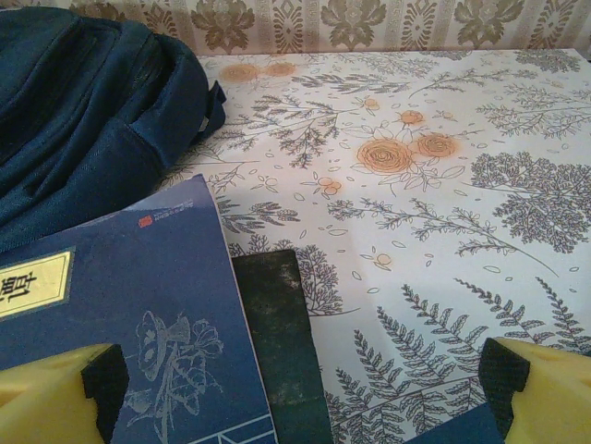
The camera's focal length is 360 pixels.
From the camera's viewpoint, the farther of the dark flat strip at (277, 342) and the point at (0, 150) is the point at (0, 150).
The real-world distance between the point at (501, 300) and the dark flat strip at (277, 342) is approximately 11.8cm.
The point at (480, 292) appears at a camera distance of 18.8cm.
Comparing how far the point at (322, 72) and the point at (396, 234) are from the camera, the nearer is the point at (396, 234).
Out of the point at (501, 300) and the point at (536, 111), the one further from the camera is the point at (536, 111).
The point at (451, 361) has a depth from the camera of 16.5cm.
